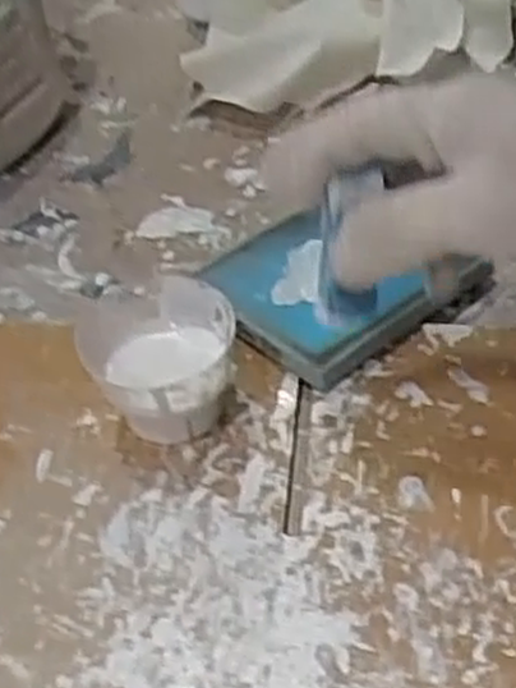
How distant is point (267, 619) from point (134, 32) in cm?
46.1

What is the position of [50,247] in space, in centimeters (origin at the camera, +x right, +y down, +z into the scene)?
(-10.8, -4.9, 56.5)

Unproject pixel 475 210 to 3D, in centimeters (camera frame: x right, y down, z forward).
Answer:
(7.5, -4.6, 35.5)

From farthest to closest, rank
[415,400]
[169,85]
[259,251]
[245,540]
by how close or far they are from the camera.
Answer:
1. [169,85]
2. [259,251]
3. [415,400]
4. [245,540]

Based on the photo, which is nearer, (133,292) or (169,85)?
(133,292)

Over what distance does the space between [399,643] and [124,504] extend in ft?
0.43

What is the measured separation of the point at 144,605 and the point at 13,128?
309 mm

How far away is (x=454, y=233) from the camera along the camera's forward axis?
359 millimetres

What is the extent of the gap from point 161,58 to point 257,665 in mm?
436

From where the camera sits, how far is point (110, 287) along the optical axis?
1.759 ft

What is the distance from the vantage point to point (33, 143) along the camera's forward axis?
0.61m

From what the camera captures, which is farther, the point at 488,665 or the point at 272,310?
the point at 272,310

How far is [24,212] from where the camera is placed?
589 millimetres

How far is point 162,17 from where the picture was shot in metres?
0.73

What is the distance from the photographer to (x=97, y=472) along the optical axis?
17.54 inches

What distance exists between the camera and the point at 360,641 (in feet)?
1.23

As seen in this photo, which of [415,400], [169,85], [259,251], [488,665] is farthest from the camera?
[169,85]

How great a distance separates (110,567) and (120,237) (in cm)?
21.5

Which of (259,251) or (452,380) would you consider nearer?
(452,380)

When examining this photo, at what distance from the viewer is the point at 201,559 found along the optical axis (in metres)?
0.41

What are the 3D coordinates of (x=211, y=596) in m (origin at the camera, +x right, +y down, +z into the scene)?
(-0.018, 0.098, 0.395)

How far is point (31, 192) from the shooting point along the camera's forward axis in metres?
0.60

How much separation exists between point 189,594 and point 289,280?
16.7 cm
